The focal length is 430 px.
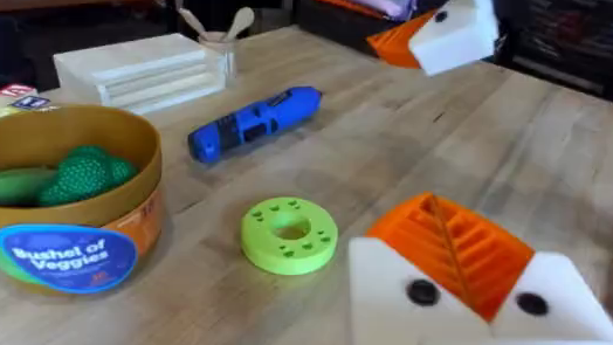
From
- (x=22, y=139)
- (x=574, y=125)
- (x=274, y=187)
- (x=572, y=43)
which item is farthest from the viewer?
(x=572, y=43)

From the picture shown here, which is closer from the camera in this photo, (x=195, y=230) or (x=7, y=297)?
(x=7, y=297)

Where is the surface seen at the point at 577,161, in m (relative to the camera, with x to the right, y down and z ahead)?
(0.387, -0.015, 0.593)

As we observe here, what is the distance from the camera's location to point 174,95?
601 mm

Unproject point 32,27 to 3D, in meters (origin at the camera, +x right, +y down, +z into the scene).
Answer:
(-1.727, -0.912, 2.815)

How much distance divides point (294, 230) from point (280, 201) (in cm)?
3.3

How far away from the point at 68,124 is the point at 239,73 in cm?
37.9

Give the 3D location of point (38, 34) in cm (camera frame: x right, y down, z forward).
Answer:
(-164.5, -84.4, 273.6)

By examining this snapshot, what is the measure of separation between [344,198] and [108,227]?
0.247 metres

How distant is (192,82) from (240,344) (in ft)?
1.362

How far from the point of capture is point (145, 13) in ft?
10.896

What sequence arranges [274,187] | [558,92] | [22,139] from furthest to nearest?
1. [558,92]
2. [274,187]
3. [22,139]

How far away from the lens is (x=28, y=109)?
0.498 metres

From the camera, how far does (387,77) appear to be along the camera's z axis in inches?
30.45

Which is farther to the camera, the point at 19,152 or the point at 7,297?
the point at 19,152

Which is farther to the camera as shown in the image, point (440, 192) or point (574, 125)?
point (574, 125)

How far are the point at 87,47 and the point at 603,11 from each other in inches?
105.01

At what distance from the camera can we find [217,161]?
50.0 cm

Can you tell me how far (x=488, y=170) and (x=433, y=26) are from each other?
28.9 cm

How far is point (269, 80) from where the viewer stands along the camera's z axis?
70.5 cm

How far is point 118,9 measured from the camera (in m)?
3.244

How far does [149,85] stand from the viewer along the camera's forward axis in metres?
0.574

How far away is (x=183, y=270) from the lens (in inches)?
14.21
